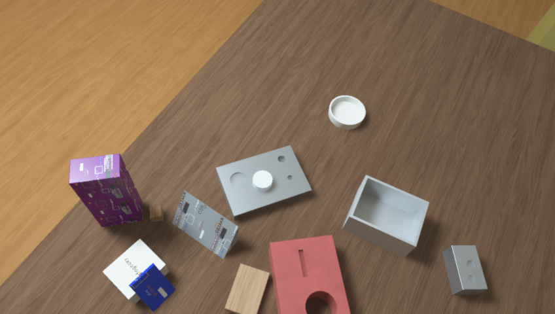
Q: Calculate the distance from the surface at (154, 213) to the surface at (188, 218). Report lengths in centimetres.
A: 7 centimetres
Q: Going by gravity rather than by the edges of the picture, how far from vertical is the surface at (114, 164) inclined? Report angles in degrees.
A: 90 deg
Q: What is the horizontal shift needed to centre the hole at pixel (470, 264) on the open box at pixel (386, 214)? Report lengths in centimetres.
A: 17 centimetres
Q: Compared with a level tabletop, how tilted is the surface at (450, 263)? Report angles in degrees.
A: 90 deg
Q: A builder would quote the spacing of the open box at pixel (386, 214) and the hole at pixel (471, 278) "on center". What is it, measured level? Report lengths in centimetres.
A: 18 centimetres
